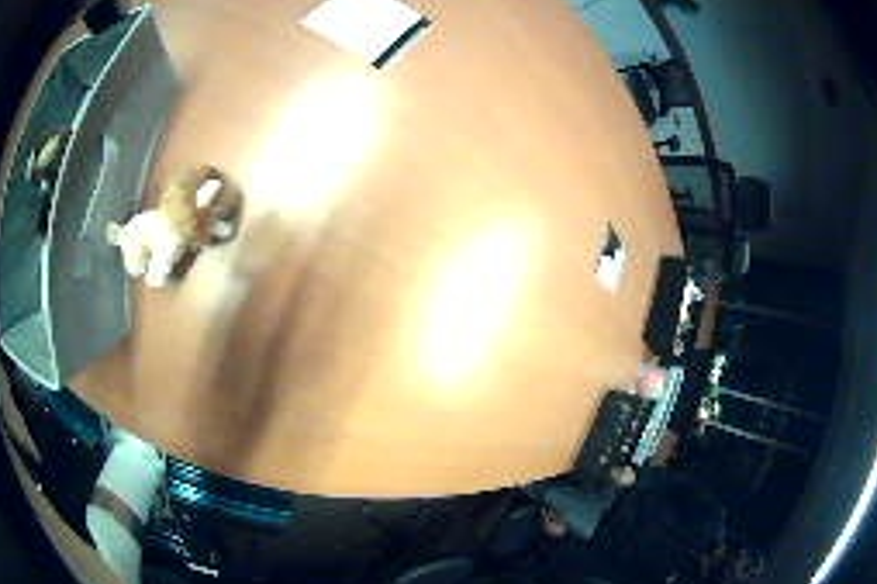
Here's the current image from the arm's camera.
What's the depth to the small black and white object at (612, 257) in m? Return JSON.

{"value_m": 0.675}

